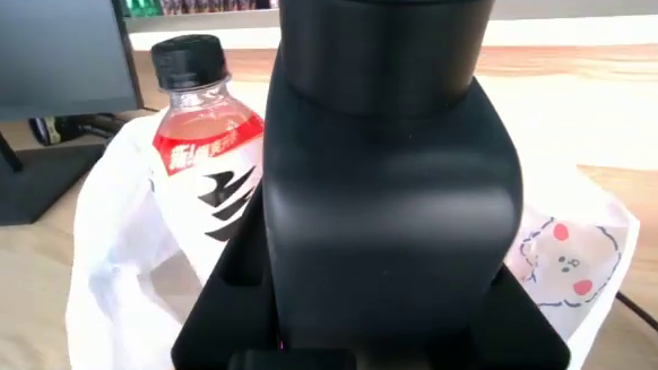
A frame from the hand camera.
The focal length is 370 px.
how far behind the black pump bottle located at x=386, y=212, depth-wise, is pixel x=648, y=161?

~14 inches

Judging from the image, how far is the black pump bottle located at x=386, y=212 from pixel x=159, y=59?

~6 inches

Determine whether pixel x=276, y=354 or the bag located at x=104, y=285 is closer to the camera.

Pixel x=276, y=354

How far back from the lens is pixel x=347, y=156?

~2 inches

